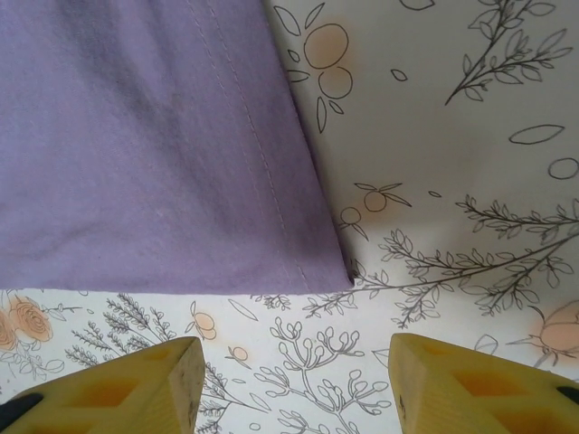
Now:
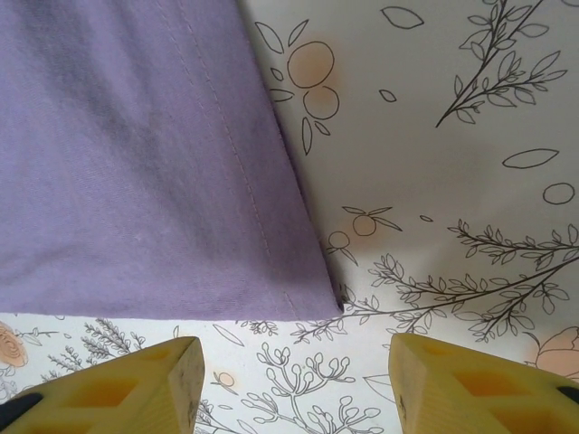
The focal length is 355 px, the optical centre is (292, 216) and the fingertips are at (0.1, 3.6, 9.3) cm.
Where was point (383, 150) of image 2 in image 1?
[393, 128]
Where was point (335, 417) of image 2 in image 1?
[344, 390]
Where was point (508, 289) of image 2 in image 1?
[514, 263]
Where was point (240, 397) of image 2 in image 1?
[253, 371]
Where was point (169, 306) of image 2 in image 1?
[187, 282]
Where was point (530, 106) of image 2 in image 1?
[536, 83]
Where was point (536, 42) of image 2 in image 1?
[543, 20]
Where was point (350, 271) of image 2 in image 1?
[361, 246]
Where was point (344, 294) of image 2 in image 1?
[354, 268]
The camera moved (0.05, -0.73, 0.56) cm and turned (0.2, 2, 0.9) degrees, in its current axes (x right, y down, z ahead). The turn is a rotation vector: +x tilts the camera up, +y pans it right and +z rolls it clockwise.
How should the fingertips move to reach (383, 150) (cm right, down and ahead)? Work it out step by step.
Same point in image 1: (393, 128)
Lens distortion: small
With the camera's turn undone = (393, 128) rotated by (-0.2, -2, -0.9) degrees = (378, 129)
Parallax in y = 129 - 150 = -21 px
Pixels from centre = 129 - 216 = -87 px
Depth = (focal length × move down - pixels from centre × move ahead) / parallax = (355 × (-0.73) - (-87) × 0.56) / (-21) = (-259.15 - (-48.72)) / (-21) = -210.43 / (-21) = 10.0 cm
Right of the camera = (x - centre x) × depth / focal length = (383 - 292) × 10.0 / 355 = 2.6 cm
Down from the camera = (y - centre y) × depth / focal length = (150 - 216) × 10.0 / 355 = -1.9 cm
Offset = (right, down, depth) - fingertips = (2.6, -1.9, 10.0) - (0.1, 3.6, 9.3) = (2.5, -5.5, 0.7) cm
If I closed now, would that point be between the fingertips? no
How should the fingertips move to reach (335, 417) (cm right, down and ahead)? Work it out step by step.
Same point in image 1: (344, 390)
Lens distortion: small
With the camera's turn undone = (344, 390) rotated by (-0.2, -2, -0.9) degrees = (334, 390)
Parallax in y = 390 - 417 = -27 px
Pixels from centre = 390 - 216 = 174 px
Depth = (focal length × move down - pixels from centre × move ahead) / parallax = (355 × (-0.73) - 174 × 0.56) / (-27) = (-259.15 - 97.44) / (-27) = -356.59 / (-27) = 13.2 cm
Right of the camera = (x - centre x) × depth / focal length = (335 - 292) × 13.2 / 355 = 1.6 cm
Down from the camera = (y - centre y) × depth / focal length = (417 - 216) × 13.2 / 355 = 7.5 cm
Offset = (right, down, depth) - fingertips = (1.6, 7.5, 13.2) - (0.1, 3.6, 9.3) = (1.5, 3.9, 3.9) cm
If I closed now, would that point be between the fingertips? no
